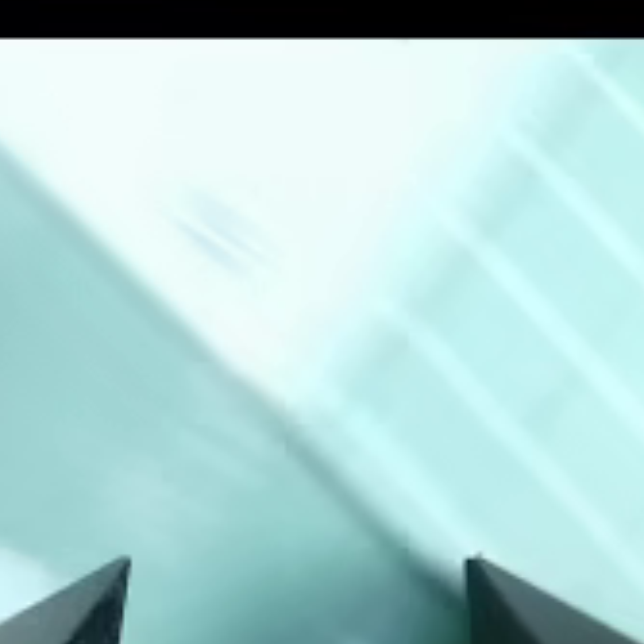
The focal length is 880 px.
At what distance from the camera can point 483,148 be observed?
0.386m

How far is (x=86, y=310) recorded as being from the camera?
359 millimetres

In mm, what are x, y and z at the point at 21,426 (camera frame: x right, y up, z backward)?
(-119, -41, -345)

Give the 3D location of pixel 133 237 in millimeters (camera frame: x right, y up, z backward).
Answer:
(-78, 35, -368)

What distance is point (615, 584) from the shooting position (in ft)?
1.177

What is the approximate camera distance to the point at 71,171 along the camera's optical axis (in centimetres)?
37.0

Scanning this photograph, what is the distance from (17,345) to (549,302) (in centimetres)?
22.0

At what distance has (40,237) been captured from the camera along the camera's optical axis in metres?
0.363

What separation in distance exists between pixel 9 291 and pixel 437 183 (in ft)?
0.599

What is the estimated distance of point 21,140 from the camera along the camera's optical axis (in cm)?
37.1

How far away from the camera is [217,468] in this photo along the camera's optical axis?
35.2 cm

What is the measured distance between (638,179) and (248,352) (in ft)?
0.596

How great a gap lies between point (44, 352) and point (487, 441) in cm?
18.4

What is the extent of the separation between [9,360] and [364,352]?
0.471 feet

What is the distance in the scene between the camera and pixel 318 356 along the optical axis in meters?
0.366

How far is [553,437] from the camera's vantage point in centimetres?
36.8

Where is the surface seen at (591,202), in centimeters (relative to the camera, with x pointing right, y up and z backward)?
(11.4, 5.0, -38.6)

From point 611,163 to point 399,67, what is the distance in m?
0.099
